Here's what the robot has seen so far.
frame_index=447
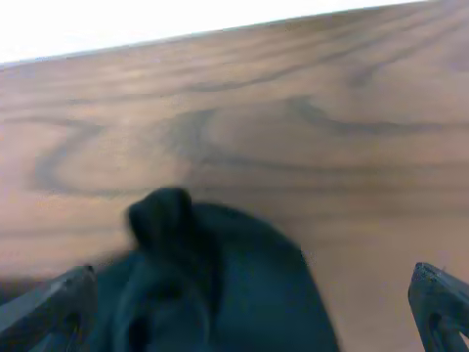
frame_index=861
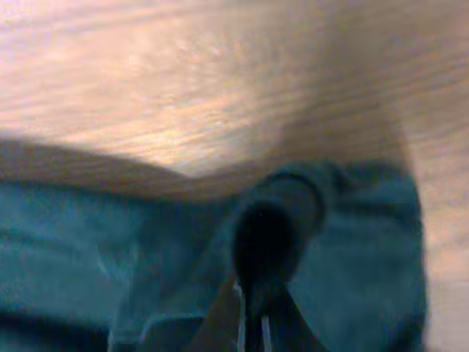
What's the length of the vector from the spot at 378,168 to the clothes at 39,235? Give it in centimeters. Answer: 23.3 centimetres
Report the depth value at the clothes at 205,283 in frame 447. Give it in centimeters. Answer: 17.5 centimetres
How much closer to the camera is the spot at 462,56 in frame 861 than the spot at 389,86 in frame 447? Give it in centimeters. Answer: 2.7 centimetres
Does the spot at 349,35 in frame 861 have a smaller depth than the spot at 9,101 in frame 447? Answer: yes
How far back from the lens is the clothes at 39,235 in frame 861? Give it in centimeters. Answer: 22.9 centimetres
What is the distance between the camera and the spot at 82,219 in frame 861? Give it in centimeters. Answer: 22.1 centimetres
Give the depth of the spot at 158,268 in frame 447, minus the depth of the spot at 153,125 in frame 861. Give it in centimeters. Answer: -4.0 centimetres
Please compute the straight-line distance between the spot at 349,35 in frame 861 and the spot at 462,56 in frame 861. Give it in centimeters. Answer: 6.6 centimetres
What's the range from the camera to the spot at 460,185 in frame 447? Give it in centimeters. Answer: 18.2 centimetres
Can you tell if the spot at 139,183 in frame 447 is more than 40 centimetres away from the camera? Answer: no
